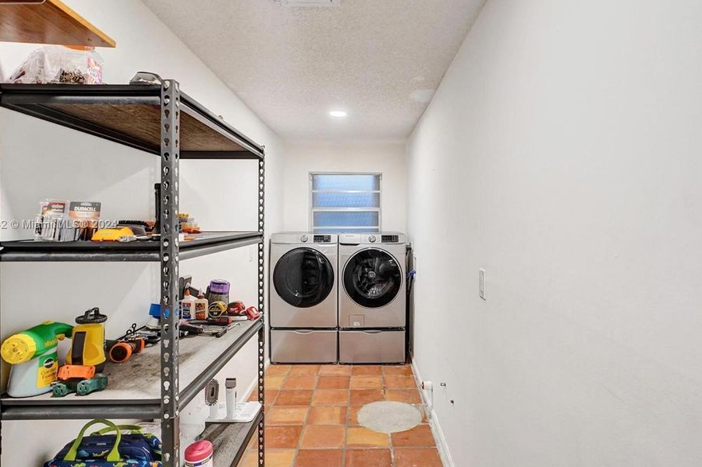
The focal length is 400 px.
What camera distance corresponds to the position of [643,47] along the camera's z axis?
712 mm

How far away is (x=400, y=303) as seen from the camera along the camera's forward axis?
4.05 m

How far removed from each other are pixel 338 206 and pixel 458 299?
299 cm

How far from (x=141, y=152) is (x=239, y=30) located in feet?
2.53

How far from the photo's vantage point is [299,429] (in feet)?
9.31

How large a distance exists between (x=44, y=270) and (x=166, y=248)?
0.49 m

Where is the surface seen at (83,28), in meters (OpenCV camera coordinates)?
(-0.67, -0.52, 1.04)

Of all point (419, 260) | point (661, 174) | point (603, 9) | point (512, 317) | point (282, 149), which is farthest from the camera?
point (282, 149)

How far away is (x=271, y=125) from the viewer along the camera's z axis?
13.1 feet

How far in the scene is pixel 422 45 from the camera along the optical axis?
2094 mm

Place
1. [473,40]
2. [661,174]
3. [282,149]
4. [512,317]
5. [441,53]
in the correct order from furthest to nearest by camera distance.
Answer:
[282,149], [441,53], [473,40], [512,317], [661,174]

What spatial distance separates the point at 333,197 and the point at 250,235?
3.28m

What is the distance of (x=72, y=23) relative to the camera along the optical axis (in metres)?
1.01

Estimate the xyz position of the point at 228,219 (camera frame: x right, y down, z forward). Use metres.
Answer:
(-0.86, -0.10, 2.87)

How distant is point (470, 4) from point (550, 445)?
168 centimetres

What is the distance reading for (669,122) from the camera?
0.65 metres

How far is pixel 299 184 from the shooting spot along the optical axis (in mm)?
4860

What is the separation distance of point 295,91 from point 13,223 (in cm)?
210

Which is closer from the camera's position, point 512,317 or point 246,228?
point 512,317

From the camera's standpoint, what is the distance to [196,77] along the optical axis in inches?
90.5

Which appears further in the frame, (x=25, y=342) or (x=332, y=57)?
(x=332, y=57)

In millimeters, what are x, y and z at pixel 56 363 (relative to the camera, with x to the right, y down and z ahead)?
(-788, 350, 1137)

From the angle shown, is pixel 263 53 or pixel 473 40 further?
pixel 263 53
